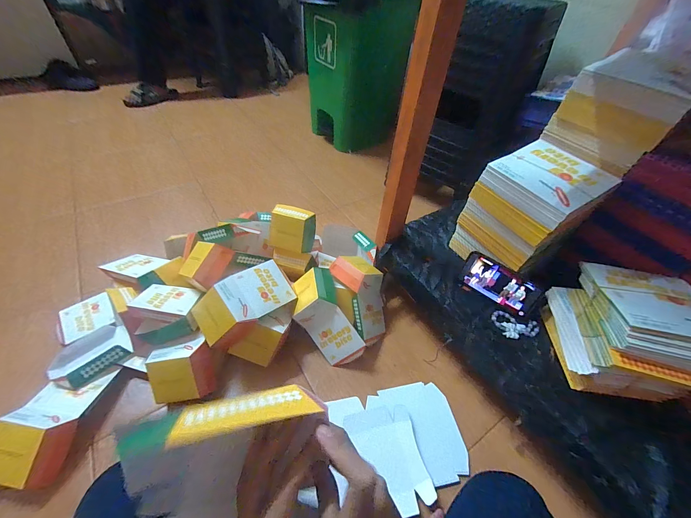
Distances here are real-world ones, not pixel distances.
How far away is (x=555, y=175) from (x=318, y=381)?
2.109ft

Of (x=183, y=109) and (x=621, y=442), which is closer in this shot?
(x=621, y=442)

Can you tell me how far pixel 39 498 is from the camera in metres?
0.496

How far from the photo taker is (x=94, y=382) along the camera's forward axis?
23.12 inches

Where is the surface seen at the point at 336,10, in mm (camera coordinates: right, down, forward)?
(-30, -843, 989)

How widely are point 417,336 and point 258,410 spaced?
1.989ft

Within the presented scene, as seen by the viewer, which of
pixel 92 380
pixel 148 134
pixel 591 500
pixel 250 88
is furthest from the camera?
pixel 250 88

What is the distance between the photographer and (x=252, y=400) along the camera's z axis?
0.775ft

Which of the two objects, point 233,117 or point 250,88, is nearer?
point 233,117

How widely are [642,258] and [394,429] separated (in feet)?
1.987

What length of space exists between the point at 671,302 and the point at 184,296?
0.893 metres

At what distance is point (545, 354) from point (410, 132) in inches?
19.80

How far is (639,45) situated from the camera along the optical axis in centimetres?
68.7

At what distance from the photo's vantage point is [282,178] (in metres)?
1.225

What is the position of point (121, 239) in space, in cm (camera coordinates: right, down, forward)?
(-70.1, -6.1, 91.2)

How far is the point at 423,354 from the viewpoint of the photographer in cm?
73.5

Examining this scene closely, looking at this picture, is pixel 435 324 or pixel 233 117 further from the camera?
pixel 233 117

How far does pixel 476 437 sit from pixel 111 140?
180.0 centimetres

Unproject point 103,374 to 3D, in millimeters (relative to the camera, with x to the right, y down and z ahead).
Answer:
(-497, 238, 598)

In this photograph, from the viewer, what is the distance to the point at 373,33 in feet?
3.342

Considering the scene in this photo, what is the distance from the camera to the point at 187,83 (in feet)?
5.804

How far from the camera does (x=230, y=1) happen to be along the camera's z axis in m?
1.698

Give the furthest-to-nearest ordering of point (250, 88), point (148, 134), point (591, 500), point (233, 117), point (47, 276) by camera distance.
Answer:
point (250, 88), point (233, 117), point (148, 134), point (47, 276), point (591, 500)
